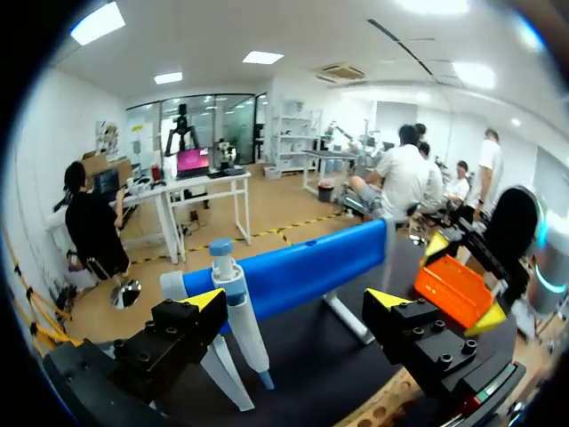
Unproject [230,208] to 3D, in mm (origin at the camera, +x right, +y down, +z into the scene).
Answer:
(-936, -203, 2712)

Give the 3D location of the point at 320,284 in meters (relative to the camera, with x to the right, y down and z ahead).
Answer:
(0.031, 0.070, 0.205)

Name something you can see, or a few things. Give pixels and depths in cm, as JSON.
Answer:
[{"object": "pipette", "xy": [241, 311], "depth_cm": 12.6}]

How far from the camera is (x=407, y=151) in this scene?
123.2cm

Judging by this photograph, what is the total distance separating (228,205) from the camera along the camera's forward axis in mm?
2810

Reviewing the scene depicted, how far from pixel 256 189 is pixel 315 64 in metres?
2.896

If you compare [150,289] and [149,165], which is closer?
[150,289]

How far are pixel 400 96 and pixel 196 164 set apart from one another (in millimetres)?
5069

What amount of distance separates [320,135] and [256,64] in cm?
252.8

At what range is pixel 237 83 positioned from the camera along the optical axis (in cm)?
421.5

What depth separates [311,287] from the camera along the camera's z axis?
0.655ft

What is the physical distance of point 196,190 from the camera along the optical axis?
262.2cm

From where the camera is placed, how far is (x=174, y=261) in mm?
1531

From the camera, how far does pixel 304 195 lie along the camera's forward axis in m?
3.333

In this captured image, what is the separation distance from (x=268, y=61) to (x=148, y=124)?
3.506 metres

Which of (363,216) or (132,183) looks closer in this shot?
(132,183)

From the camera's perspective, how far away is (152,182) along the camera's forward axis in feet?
4.140

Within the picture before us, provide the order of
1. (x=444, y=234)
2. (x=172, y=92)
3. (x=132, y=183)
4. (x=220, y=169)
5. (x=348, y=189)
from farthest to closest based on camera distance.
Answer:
(x=172, y=92) > (x=348, y=189) > (x=220, y=169) > (x=132, y=183) > (x=444, y=234)
